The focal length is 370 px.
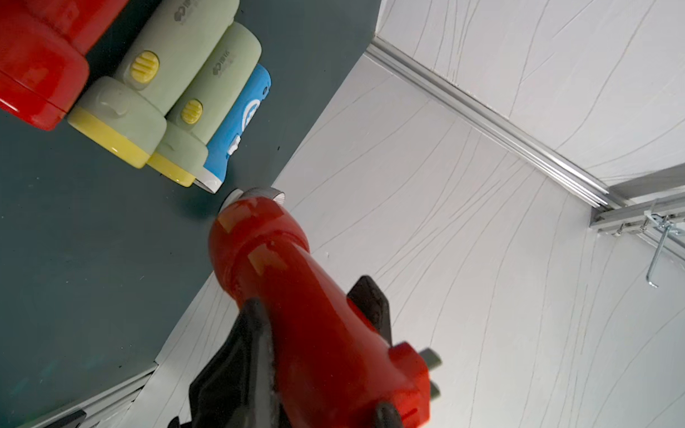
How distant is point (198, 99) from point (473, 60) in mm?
572

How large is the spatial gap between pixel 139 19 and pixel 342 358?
21.6 centimetres

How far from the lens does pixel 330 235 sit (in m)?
0.731

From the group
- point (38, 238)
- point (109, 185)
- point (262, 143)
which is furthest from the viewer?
point (262, 143)

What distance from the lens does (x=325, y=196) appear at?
74.4 cm

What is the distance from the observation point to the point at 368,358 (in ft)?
0.343

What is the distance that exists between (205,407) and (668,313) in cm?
92.0

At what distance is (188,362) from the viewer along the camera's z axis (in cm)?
67.6

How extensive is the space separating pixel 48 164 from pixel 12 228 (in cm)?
4.3

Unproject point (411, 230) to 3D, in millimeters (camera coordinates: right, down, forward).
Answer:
(133, 29, 747)

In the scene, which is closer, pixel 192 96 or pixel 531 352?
pixel 192 96

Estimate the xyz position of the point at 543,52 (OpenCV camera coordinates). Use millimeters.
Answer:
(303, -231, 591)

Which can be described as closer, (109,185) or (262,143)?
(109,185)

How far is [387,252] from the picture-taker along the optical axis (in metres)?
0.735

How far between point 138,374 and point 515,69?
79.3cm

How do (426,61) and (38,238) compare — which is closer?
(38,238)

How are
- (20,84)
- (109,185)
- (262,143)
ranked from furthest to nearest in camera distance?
1. (262,143)
2. (109,185)
3. (20,84)

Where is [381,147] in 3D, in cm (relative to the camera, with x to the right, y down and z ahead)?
(7.7, -12.9, 77.2)

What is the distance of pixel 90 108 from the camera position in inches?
7.40

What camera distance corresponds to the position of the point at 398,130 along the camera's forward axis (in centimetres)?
78.1

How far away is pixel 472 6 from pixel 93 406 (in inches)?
30.69

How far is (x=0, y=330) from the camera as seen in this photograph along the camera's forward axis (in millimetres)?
247

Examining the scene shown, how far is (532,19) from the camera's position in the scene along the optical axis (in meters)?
0.556
